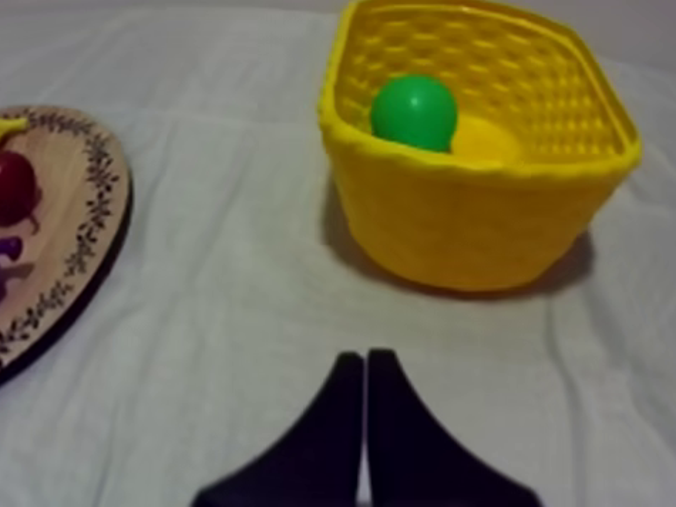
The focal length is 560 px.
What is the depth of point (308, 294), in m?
0.325
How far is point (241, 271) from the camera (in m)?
0.332
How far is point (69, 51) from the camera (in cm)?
51.0
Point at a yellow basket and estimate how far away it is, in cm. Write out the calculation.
Pixel: (463, 228)
Endpoints: (318, 112), (623, 180)
Apparent size = sqrt((623 - 318)^2 + (180 - 112)^2) = 312 px
Actual size ≈ 16.4 cm
Distance from the camera = focal length * actual size / apparent size = 560 * 16.4 / 312 = 29.4 cm
